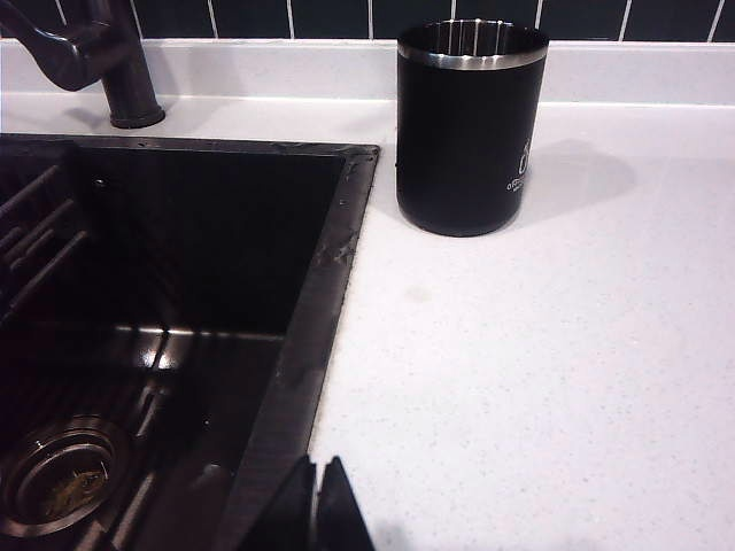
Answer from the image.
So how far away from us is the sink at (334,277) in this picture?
29.7 cm

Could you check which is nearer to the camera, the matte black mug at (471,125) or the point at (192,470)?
The matte black mug at (471,125)

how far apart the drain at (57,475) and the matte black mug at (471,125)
43.1 cm

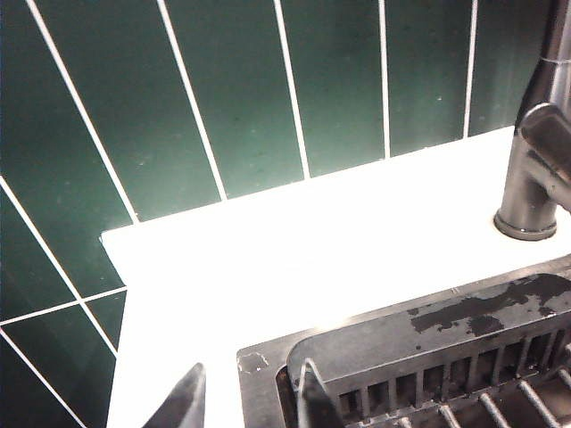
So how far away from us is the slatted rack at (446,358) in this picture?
27.1 cm

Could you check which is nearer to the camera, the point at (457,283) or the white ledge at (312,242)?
The point at (457,283)

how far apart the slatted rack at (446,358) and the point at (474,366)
3.0 cm

